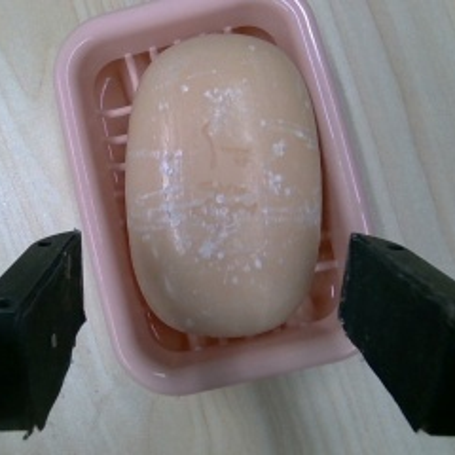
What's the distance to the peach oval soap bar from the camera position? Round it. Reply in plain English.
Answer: It's 0.12m away.
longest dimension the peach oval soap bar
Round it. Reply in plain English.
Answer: Somewhere around 0.09m.
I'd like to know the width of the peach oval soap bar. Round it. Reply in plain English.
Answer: I'd put it at 0.06m.
